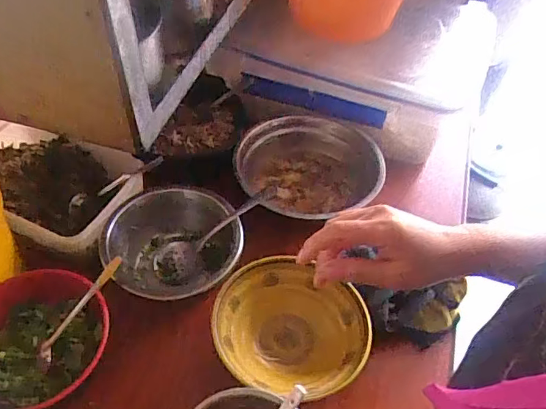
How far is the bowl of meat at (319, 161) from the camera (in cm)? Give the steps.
Opposite edges: (233, 167), (386, 167)
Real size ≈ 23.0 cm
Apparent size = 386 - 233 = 153 px
Focal length ≈ 480 px
Depth = focal length · real size / apparent size = 480 · 23.0 / 153 = 72.2 cm
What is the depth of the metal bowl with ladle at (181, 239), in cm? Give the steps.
Opposite edges: (100, 259), (274, 191)
Real size ≈ 24.6 cm
Apparent size = √((274 - 100)² + (259 - 191)²) = 187 px
Depth = focal length · real size / apparent size = 480 · 24.6 / 187 = 63.1 cm
